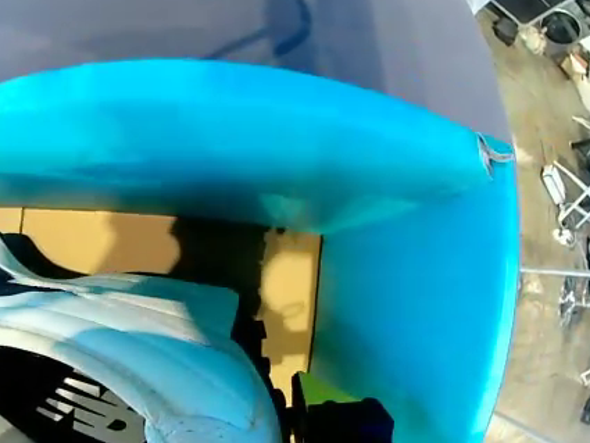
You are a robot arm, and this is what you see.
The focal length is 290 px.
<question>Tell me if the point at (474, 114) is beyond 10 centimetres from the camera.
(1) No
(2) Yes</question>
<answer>(2) Yes</answer>
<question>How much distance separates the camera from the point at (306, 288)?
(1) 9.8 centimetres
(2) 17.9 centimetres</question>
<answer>(2) 17.9 centimetres</answer>
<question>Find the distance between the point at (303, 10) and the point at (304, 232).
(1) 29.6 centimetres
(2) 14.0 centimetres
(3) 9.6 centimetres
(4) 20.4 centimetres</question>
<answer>(4) 20.4 centimetres</answer>
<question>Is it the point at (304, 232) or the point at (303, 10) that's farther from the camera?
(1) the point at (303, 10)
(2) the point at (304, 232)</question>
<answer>(1) the point at (303, 10)</answer>
